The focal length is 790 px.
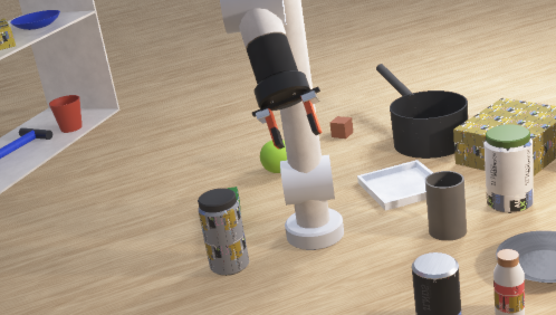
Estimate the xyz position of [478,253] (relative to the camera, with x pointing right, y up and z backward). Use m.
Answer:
(0.345, -0.165, -1.394)

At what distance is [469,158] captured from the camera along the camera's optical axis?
168.3cm

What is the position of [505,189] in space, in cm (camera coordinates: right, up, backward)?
(41.4, -5.8, -147.7)

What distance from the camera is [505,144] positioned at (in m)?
1.443

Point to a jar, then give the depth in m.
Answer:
[222, 231], 1.392 m

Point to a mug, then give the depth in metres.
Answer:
(446, 206), 1.413 metres

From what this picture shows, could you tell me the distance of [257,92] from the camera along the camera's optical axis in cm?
113.8

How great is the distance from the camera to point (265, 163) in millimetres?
1772

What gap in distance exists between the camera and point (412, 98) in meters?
1.870

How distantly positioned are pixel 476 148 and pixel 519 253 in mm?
347

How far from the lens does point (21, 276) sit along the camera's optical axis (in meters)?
1.534

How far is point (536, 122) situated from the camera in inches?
65.14

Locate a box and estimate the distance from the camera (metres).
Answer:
(536,117), 1.675 metres

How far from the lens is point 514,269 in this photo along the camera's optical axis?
118.4 centimetres
